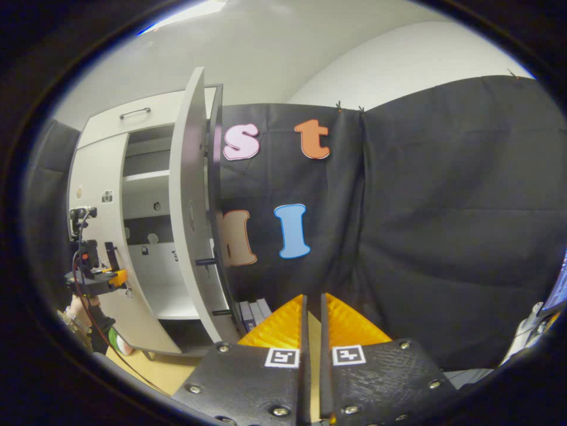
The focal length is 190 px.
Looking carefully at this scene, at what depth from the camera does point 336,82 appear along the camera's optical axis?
1428mm

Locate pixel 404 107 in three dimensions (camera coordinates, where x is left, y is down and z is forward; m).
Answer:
(-0.563, -0.602, 0.657)

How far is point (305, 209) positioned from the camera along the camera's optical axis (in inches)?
33.67

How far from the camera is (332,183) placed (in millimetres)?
871

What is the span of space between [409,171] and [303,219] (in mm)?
528

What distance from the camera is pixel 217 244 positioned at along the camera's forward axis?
0.369m

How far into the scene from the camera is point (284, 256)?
834 millimetres

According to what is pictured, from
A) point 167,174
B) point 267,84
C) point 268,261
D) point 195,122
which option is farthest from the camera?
point 267,84

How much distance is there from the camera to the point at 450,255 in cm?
44.7

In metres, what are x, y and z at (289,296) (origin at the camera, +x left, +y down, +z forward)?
(-0.016, 0.452, 0.831)

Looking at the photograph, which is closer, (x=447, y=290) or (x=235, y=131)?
(x=447, y=290)

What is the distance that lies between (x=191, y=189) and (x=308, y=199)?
2.148 feet

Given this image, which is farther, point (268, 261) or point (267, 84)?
point (267, 84)

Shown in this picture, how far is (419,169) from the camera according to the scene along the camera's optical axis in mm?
603

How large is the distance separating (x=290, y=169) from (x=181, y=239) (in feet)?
2.421

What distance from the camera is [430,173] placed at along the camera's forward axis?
0.555 metres

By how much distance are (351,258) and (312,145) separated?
0.671 meters

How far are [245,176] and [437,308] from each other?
1022 millimetres

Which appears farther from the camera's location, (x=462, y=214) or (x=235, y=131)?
(x=235, y=131)

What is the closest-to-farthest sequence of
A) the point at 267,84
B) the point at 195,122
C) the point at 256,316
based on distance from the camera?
the point at 195,122 → the point at 256,316 → the point at 267,84

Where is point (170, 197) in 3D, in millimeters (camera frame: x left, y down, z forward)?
(127, -20, 186)

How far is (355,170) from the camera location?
0.867m

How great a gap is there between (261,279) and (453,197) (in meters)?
0.877
